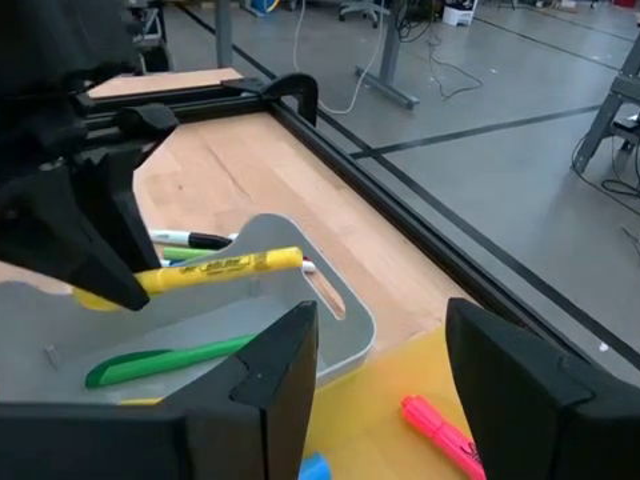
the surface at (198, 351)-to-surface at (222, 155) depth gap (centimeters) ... 22.9
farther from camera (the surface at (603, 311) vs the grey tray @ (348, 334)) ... surface at (603, 311)
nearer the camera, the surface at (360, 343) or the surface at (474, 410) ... surface at (474, 410)
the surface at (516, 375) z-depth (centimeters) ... 6.9
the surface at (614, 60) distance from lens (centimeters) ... 380.6
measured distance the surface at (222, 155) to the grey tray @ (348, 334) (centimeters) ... 33.6
